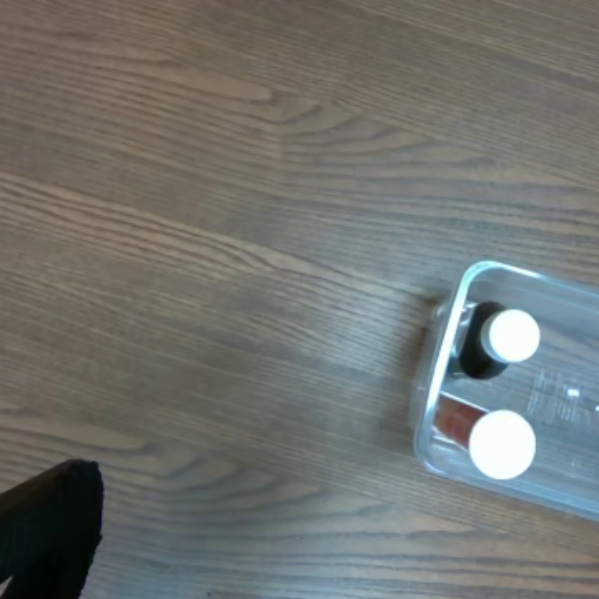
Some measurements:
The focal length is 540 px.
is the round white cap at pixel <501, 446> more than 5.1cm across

no

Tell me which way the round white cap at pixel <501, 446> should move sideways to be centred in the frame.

left

